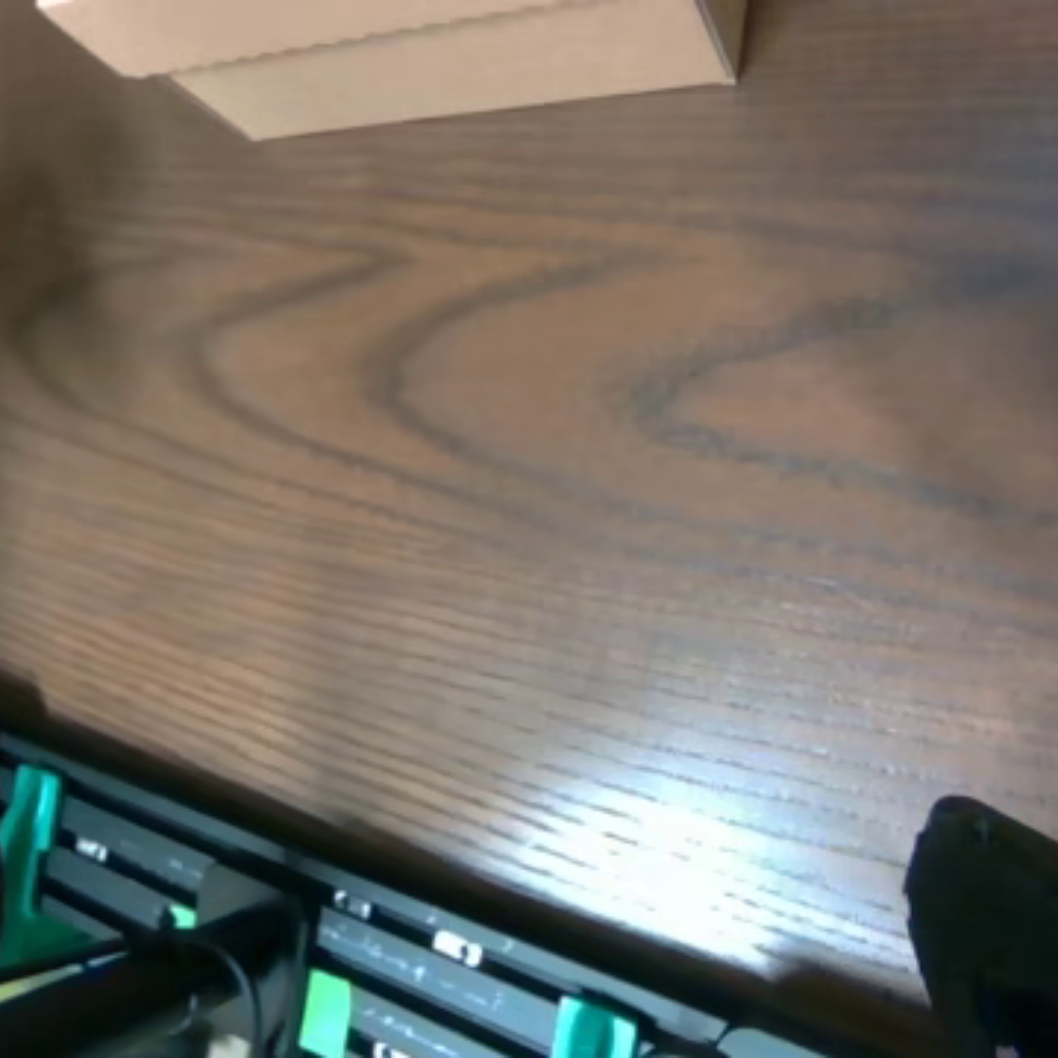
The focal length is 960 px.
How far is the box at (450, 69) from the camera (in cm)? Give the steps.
Actual span ≈ 19.9 cm
Edges: (116, 69), (736, 69)
Span in the image = 736 - 116 = 620 px
Distance from the camera = focal length × actual span / span in the image = 960 × 19.9 / 620 = 30.8 cm
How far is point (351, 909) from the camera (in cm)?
30.4
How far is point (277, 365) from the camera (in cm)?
36.5
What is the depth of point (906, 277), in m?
0.262
